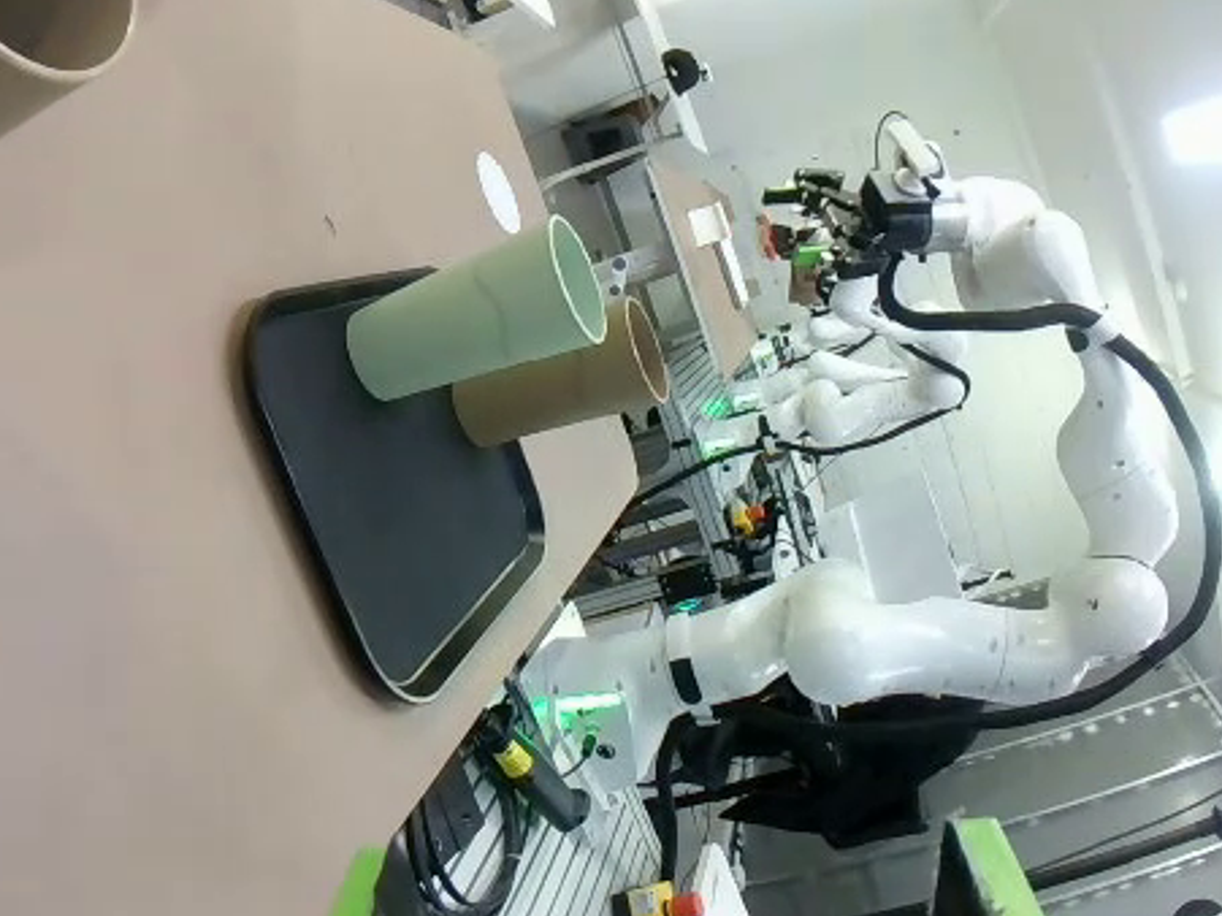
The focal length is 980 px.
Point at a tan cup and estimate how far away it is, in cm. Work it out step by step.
Pixel: (602, 380)
Edge pixels: (469, 438), (658, 343)
Apparent span = sqrt((658 - 469)**2 + (438 - 343)**2) = 212 px
Physical span ~ 16.8 cm
Depth = focal length * physical span / apparent span = 980 * 16.8 / 212 = 77.7 cm
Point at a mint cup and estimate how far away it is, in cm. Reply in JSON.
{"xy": [518, 302], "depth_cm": 58.3}
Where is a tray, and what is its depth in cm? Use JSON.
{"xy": [421, 524], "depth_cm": 66.4}
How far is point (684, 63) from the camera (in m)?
3.286
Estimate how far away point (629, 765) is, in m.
1.141
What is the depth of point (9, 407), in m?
0.344
